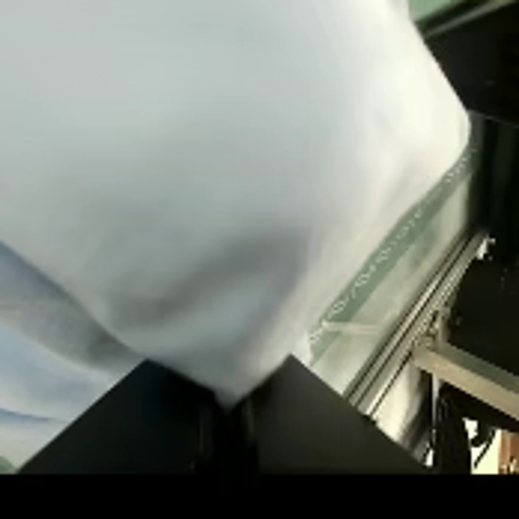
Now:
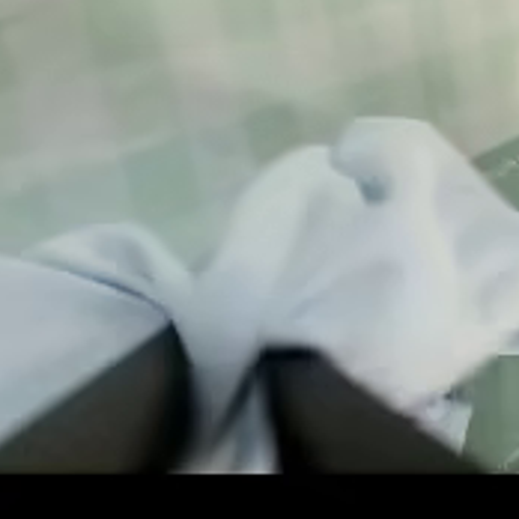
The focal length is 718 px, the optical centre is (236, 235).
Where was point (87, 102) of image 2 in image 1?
out of view
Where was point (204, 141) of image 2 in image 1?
out of view
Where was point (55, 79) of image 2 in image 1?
out of view
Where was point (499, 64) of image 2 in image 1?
out of view
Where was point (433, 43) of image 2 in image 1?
out of view
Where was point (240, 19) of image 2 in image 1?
out of view
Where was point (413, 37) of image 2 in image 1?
out of view
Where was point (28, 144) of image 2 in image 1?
out of view
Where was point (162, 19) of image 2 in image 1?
out of view
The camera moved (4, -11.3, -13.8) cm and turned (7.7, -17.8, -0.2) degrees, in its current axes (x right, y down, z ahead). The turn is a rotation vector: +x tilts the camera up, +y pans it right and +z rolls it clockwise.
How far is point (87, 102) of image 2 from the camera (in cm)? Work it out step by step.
Same point in image 1: out of view, so can't triangulate
Depth by eye ≈ 32.3 cm
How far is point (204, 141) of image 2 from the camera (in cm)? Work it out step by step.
Same point in image 1: out of view, so can't triangulate
Depth by eye ≈ 36.2 cm
